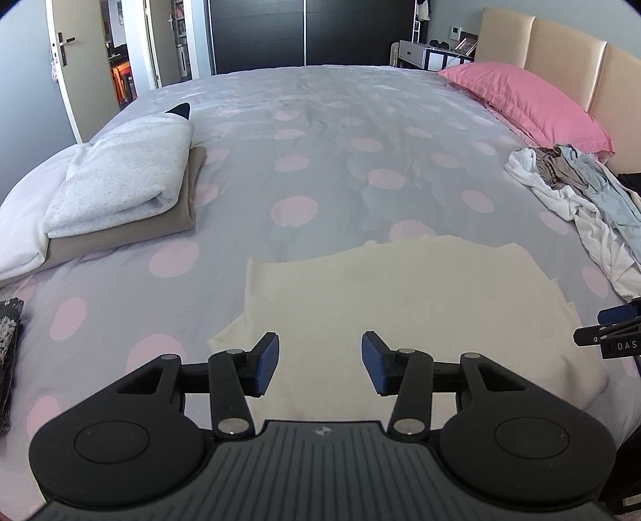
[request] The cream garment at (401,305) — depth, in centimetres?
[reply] About 32.6 cm.
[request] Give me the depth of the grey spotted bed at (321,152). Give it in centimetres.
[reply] About 57.4 cm.
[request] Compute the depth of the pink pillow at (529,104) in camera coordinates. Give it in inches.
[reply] About 29.6 in.
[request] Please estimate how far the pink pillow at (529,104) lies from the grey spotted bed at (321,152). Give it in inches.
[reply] About 32.8 in.
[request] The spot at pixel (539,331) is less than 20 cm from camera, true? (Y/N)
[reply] N.
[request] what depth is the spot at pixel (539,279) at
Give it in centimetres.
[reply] About 36.0 cm.
